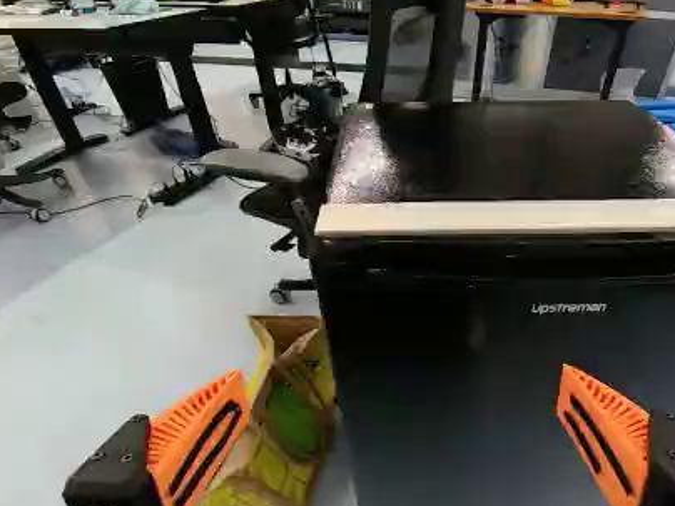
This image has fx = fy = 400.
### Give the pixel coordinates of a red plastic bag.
no red plastic bag visible

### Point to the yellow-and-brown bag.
column 289, row 435

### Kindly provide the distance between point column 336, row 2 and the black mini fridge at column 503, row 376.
594.4 centimetres

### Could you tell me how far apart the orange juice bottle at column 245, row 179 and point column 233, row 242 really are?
not visible

